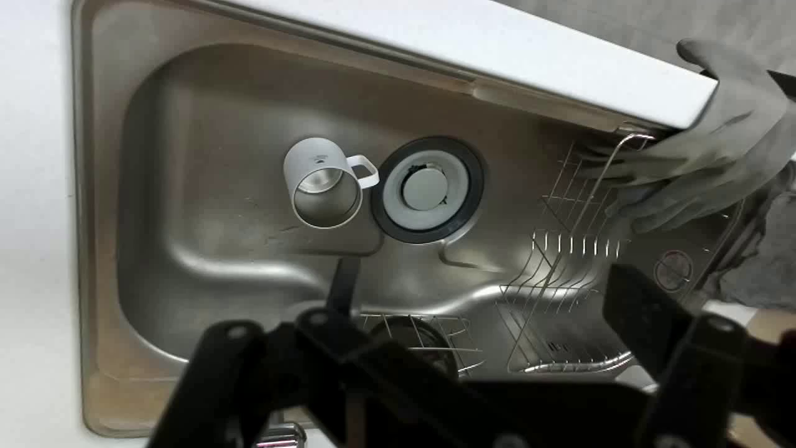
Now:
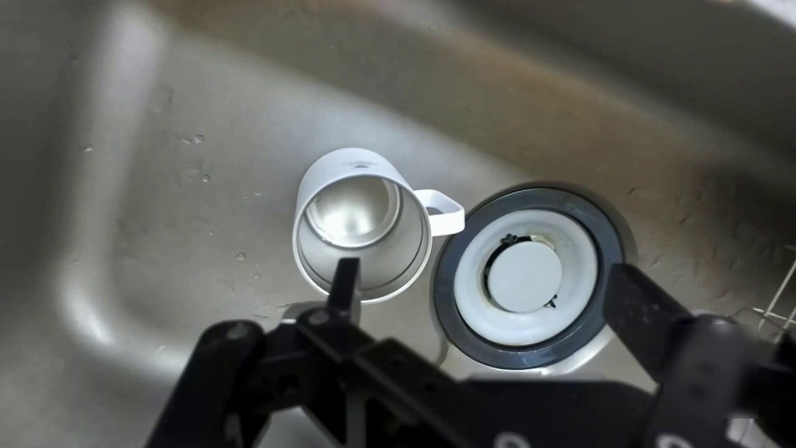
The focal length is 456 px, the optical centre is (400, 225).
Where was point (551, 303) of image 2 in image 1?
[443, 201]
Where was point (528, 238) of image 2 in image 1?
[425, 165]
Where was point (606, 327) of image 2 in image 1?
[476, 211]
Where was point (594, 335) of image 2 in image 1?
[469, 217]
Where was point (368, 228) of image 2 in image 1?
[326, 180]
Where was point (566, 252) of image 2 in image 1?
[449, 170]
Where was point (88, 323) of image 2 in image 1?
[180, 256]
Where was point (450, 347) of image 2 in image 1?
[385, 236]
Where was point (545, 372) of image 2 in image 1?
[443, 241]
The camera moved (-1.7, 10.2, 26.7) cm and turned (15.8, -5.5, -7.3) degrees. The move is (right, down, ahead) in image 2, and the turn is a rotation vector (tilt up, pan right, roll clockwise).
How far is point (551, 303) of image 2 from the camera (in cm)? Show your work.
Match in image 1: (443, 201)
Lens distortion: small
Without the rotation = (443, 201) rotated by (-15.8, 5.5, 7.3) degrees = (484, 338)
Parallax in x = 484 - 551 = -67 px
Pixels from centre = 484 - 400 = 84 px
Depth = (focal length · move right - pixels from centre · move ahead) / parallax = (456 · (-1.7) - 84 · 26.7) / (-67) = (-775.2 - 2242.8) / (-67) = -3018 / (-67) = 45.0 cm
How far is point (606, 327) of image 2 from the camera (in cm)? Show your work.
Match in image 1: (476, 211)
Lens distortion: small
Without the rotation = (476, 211) rotated by (-15.8, 5.5, 7.3) degrees = (518, 353)
Parallax in x = 518 - 606 = -88 px
Pixels from centre = 518 - 400 = 118 px
Depth = (focal length · move right - pixels from centre · move ahead) / parallax = (456 · (-1.7) - 118 · 26.7) / (-88) = (-775.2 - 3150.6) / (-88) = -3925.8 / (-88) = 44.6 cm
